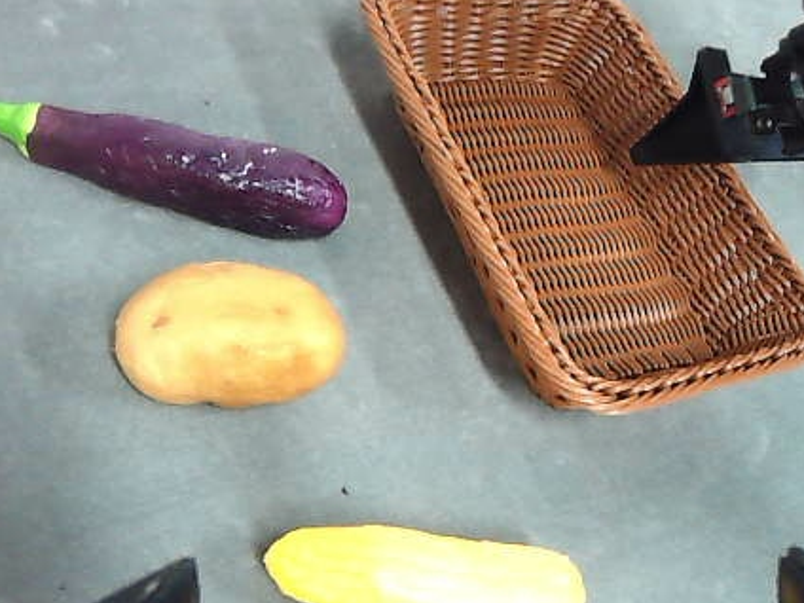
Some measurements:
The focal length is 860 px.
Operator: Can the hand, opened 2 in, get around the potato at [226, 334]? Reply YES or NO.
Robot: NO.
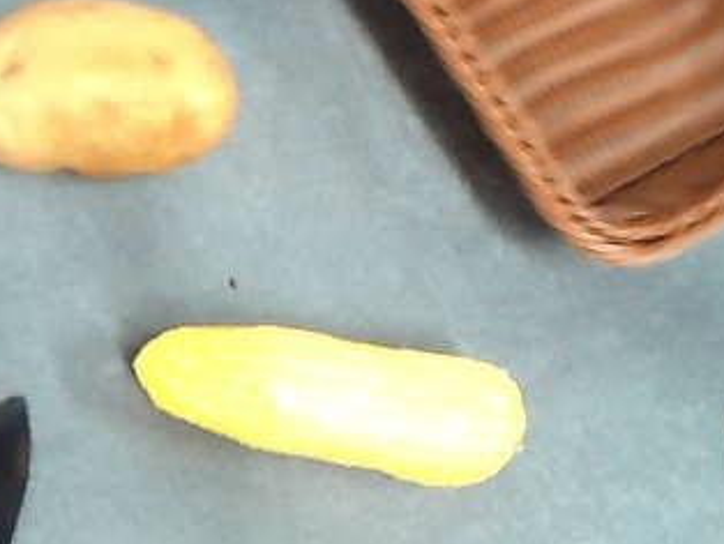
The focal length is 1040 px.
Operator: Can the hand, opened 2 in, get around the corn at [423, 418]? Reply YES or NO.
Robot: YES.
